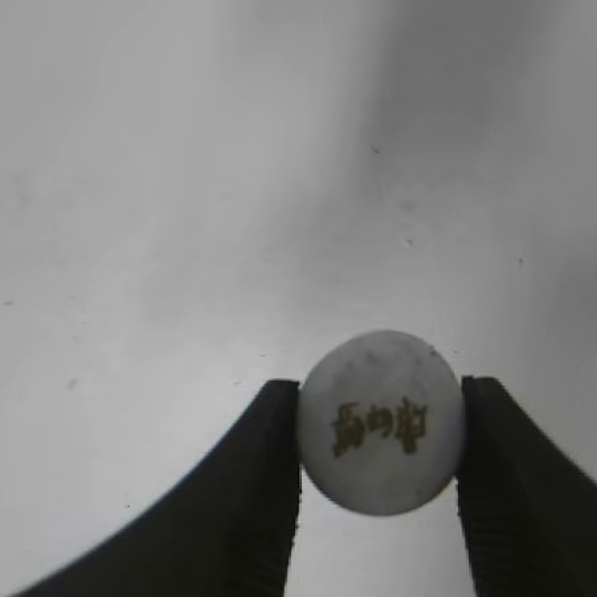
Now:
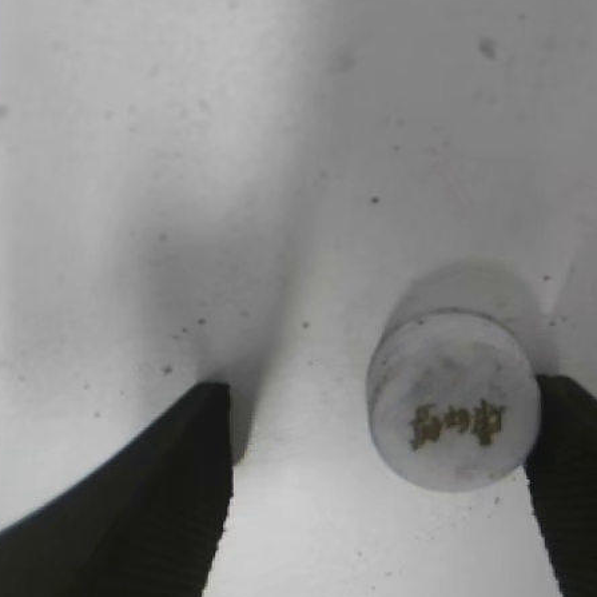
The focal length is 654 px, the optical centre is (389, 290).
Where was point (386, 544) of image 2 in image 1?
[329, 510]
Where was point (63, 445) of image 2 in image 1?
[128, 421]
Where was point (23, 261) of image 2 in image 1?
[133, 299]
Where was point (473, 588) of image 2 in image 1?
[383, 548]
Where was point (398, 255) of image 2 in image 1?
[356, 316]
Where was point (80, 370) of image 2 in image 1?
[151, 371]
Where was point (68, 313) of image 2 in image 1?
[153, 333]
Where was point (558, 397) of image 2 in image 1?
on the gripper
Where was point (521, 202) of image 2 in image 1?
[427, 292]
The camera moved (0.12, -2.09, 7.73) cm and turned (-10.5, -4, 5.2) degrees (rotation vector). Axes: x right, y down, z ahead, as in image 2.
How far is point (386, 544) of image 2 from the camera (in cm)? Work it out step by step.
Match in image 1: (329, 510)
Lens distortion: small
Corrected for the turn = (329, 510) rotated by (10.5, 4, -5.2) degrees = (390, 385)
Shift in y = 385 - 544 = -159 px
Pixels from centre = 385 - 290 = 95 px
Depth = (focal length * move down - pixels from centre * move ahead) / shift = (654 * (-2.09) - 95 * 7.73) / (-159) = (-1366.86 - 734.35) / (-159) = -2101.21 / (-159) = 13.2 cm
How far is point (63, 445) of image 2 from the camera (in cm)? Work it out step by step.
Match in image 1: (128, 421)
Lens distortion: small
Corrected for the turn = (128, 421) rotated by (10.5, 4, -5.2) degrees = (192, 318)
Shift in x = 192 - 63 = 129 px
Pixels from centre = 192 - 389 = -197 px
Depth = (focal length * move right - pixels from centre * move ahead) / shift = (654 * 0.12 - (-197) * 7.73) / 129 = (78.48 - (-1522.81)) / 129 = 1601.29 / 129 = 12.4 cm
